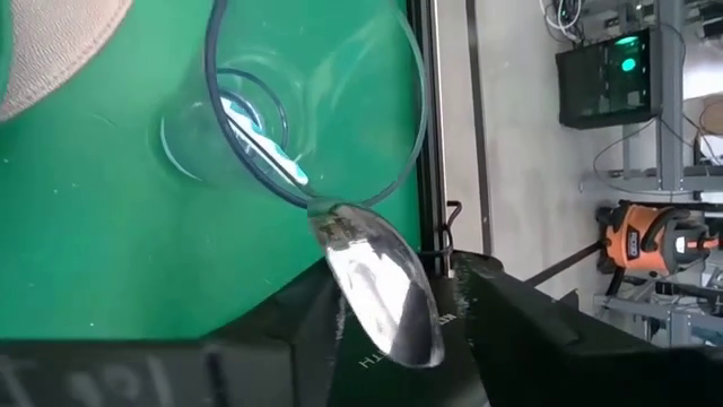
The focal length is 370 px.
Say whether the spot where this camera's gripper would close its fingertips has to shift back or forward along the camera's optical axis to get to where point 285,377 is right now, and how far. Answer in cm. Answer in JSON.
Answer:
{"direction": "back", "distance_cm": 5.2}

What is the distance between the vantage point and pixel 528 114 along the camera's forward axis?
2.140 m

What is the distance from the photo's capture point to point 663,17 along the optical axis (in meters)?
2.102

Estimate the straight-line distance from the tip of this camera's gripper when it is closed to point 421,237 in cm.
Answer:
25.8

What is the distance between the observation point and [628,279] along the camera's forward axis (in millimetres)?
2964

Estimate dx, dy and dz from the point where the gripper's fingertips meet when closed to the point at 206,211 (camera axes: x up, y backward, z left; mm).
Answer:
(14, -129, 114)

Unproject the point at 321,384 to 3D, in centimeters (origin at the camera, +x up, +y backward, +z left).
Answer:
(-4.1, -8.3, 1.0)

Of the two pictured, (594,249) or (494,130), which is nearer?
(494,130)

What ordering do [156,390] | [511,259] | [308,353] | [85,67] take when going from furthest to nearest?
[511,259]
[85,67]
[308,353]
[156,390]

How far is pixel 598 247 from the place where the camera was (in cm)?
283.4

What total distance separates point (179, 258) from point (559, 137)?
8.597ft

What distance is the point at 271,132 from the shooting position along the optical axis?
264 millimetres

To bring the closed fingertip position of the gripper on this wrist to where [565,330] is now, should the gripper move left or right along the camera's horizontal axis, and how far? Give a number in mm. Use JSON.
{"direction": "right", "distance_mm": 24}

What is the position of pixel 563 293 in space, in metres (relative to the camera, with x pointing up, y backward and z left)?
(-0.597, -2.480, -1.349)

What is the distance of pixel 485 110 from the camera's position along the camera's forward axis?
1.881 m

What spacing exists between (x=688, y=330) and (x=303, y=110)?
3243mm

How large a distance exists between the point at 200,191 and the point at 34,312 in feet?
0.338

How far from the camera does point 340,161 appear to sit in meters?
0.303

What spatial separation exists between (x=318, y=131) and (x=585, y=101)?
8.235 feet

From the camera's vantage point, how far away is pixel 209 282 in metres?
0.240

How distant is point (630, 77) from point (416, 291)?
264.5 centimetres

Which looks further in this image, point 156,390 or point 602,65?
point 602,65

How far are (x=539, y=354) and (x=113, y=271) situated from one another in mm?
226

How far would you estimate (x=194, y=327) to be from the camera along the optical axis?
23.5 centimetres

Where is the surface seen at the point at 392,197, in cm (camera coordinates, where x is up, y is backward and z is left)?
(0.8, -34.0, -2.5)

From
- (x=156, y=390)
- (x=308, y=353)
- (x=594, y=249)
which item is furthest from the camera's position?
(x=594, y=249)

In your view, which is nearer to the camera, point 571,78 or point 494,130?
point 494,130
